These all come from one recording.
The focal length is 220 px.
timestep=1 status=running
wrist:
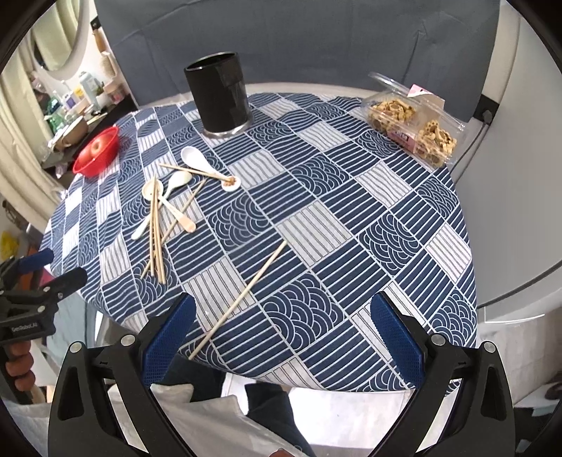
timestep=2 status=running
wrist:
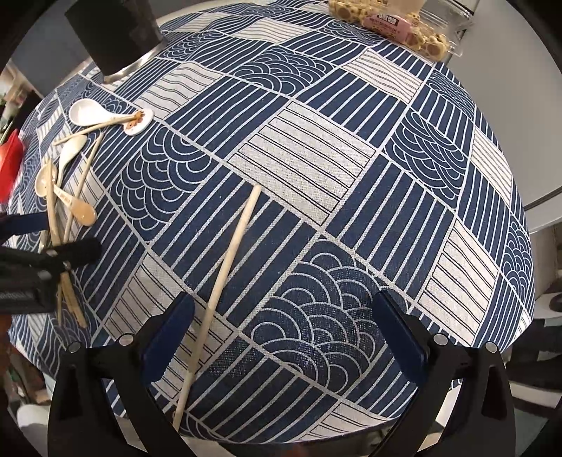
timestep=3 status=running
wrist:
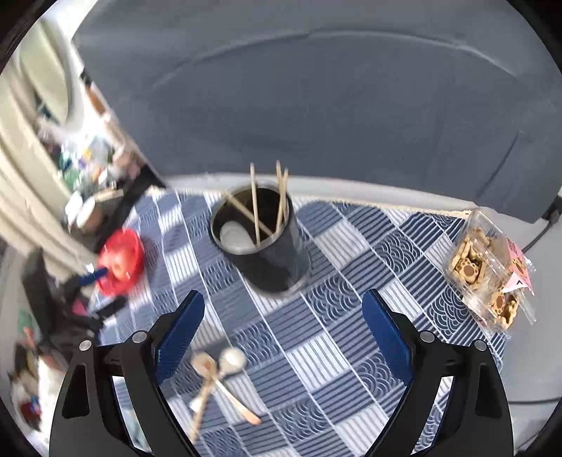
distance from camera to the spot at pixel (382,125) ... 296 millimetres
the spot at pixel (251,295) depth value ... 369 millimetres
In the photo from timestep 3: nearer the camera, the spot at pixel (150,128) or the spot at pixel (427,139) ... the spot at pixel (427,139)
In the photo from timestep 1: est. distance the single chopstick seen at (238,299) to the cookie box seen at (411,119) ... 451 millimetres
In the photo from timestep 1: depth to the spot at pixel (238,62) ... 300 millimetres
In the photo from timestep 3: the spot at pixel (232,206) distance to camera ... 283 millimetres
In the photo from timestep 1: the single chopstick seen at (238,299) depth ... 247 millimetres
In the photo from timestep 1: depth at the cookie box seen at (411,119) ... 335 millimetres
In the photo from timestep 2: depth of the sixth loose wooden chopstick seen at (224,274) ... 115 millimetres
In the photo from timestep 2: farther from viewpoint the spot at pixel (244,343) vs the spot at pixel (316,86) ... the spot at pixel (316,86)
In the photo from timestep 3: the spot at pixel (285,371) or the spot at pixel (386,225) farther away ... the spot at pixel (386,225)
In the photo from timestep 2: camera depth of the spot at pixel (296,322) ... 110 millimetres
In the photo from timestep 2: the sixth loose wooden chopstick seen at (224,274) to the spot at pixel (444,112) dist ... 246 millimetres
